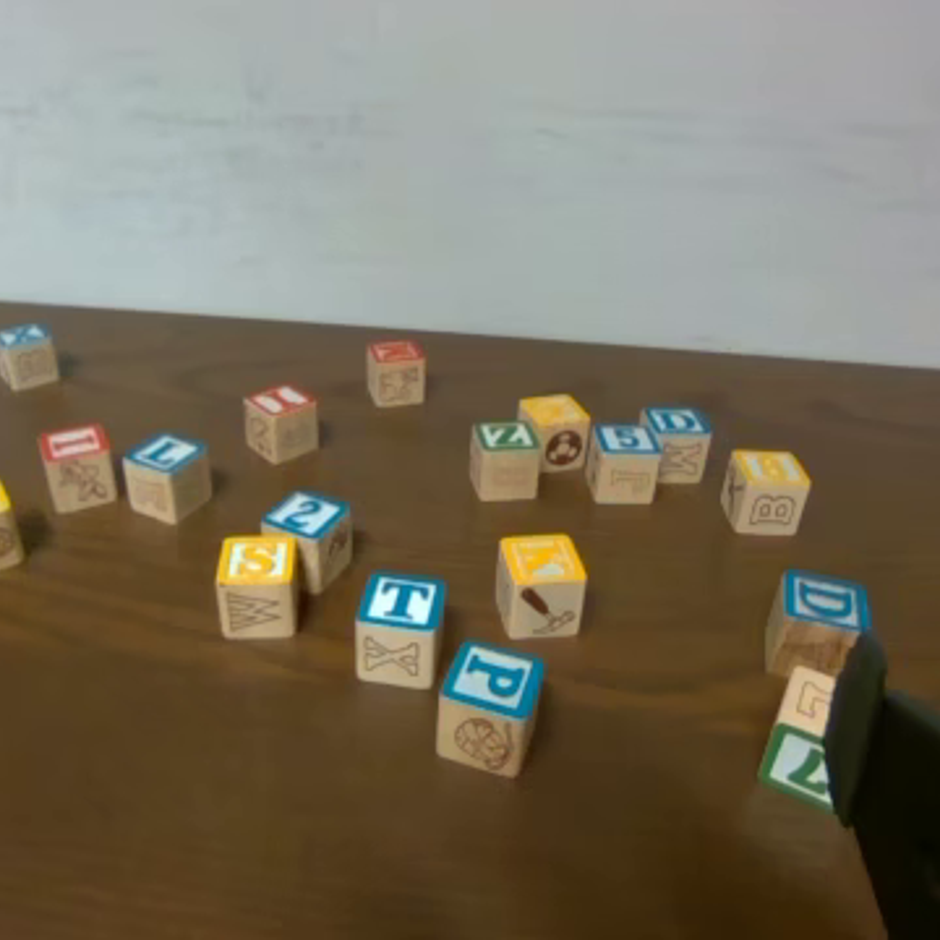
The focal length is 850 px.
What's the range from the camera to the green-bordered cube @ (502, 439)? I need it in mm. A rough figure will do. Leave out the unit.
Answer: 422
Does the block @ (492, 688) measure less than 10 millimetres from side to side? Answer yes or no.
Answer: no
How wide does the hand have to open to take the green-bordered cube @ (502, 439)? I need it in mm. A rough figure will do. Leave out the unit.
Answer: 34
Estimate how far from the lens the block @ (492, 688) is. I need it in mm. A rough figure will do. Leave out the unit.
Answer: 281
